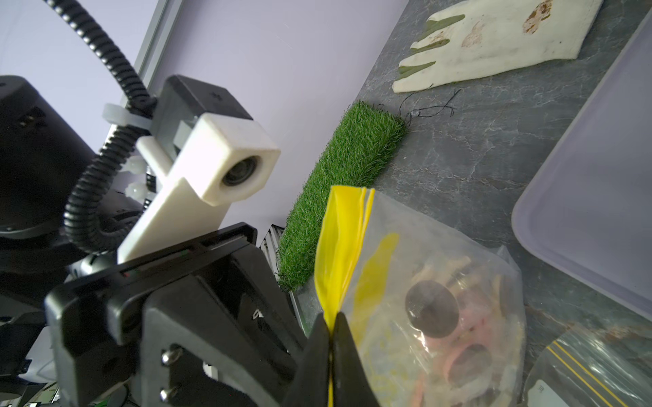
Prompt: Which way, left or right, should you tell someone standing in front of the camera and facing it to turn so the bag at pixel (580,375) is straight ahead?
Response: Left

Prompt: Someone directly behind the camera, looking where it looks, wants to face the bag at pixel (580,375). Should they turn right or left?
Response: Right

